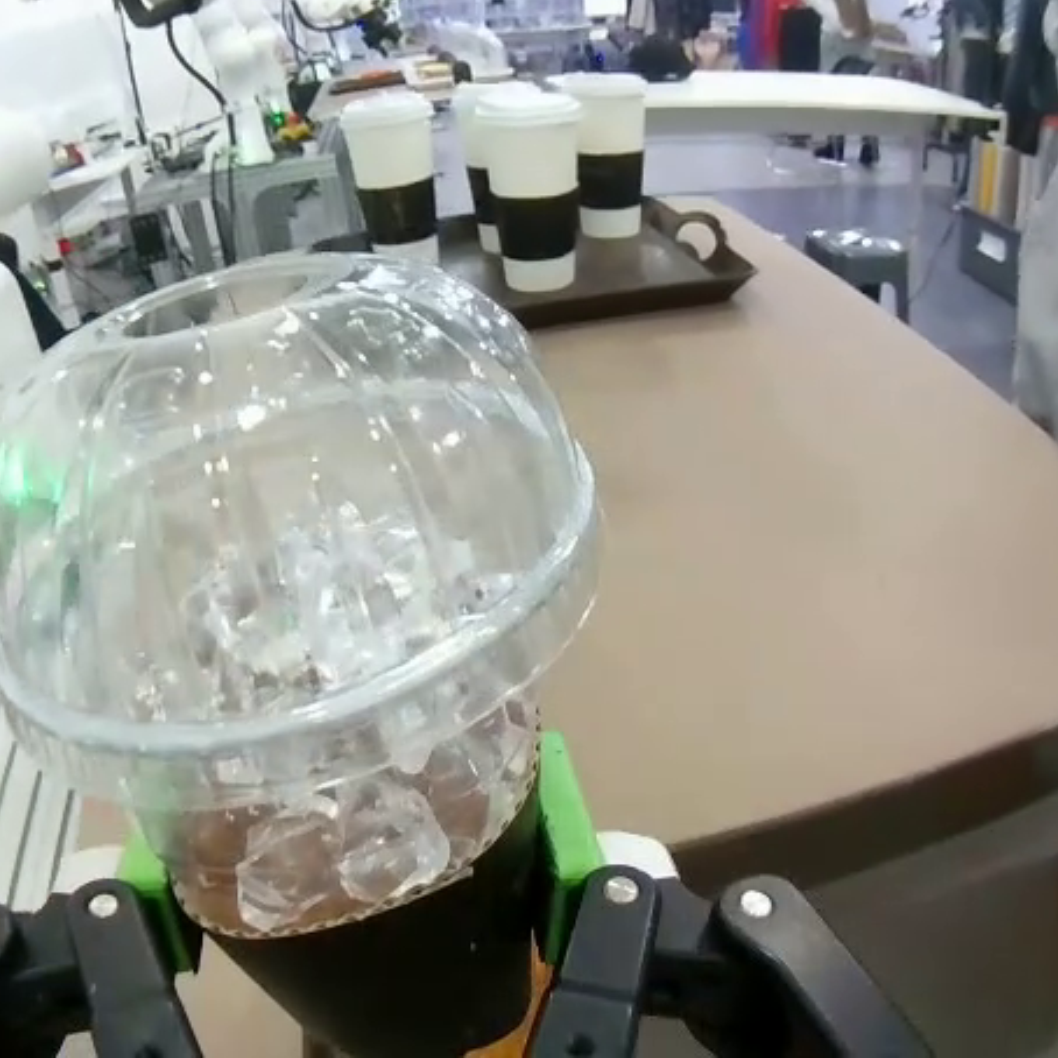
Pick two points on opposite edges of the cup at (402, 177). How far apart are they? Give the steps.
Actual size ≈ 7.2 cm
Opposite edges: (355, 179), (432, 176)
Apparent size = √((432 − 355)² + (179 − 176)²) = 77 px
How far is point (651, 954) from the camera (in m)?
0.09
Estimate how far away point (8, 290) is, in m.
0.73
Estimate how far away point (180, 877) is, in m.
0.10
